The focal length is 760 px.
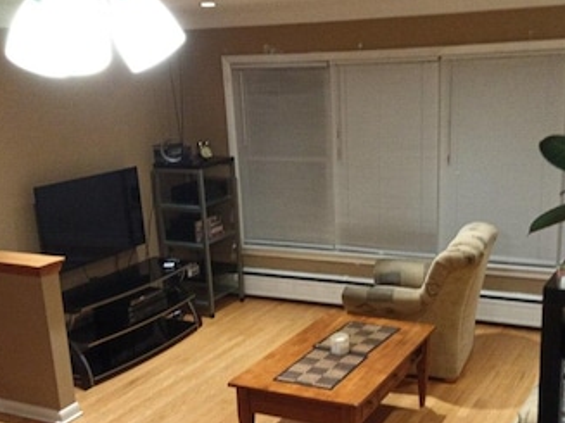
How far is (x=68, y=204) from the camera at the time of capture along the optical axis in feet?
17.0

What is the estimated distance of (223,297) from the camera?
252 inches

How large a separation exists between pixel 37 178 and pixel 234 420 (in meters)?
2.13

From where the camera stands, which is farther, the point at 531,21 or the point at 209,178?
the point at 209,178

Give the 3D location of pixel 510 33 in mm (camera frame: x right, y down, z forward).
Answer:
(1505, -1163, 5125)

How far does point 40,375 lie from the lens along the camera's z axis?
4.24m

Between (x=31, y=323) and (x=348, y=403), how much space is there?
1892 millimetres

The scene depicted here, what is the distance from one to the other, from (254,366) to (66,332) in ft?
4.43

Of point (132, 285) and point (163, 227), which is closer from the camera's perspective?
point (132, 285)

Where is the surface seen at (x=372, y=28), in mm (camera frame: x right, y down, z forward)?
(647, -1299, 5607)

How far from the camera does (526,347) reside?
504cm

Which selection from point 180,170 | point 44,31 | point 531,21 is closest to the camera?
point 44,31

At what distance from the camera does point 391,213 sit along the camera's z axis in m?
5.81

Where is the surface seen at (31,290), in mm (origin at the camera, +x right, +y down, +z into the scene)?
(-1341, 430, 4110)

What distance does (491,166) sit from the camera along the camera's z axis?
17.5ft

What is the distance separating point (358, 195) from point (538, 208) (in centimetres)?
136

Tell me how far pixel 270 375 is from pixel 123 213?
244cm

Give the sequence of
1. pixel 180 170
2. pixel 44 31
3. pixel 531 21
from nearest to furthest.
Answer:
pixel 44 31 < pixel 531 21 < pixel 180 170

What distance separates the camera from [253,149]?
6284 millimetres

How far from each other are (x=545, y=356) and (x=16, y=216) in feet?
12.6

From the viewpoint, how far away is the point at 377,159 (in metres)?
5.78

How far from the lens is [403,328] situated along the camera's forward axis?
418cm

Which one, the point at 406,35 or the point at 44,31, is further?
the point at 406,35
